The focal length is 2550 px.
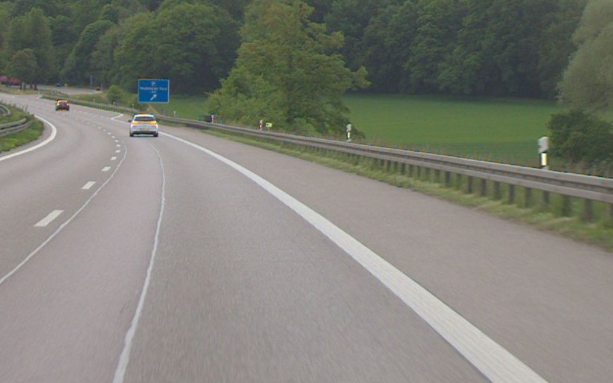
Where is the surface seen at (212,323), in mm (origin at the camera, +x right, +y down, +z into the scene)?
(-671, 933, 18149)

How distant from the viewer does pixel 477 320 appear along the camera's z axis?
18.6m

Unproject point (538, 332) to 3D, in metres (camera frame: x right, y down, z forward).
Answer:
(1.60, 0.96, 17.59)

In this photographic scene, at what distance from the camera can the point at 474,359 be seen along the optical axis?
615 inches

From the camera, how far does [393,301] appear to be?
66.6 feet

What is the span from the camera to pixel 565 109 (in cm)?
3903

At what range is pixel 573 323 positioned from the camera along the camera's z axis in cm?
1840

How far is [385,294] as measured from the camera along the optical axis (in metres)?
21.0

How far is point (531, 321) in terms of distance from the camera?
1852 cm

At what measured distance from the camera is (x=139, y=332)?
17.3 meters

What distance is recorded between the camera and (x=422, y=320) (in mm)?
18570
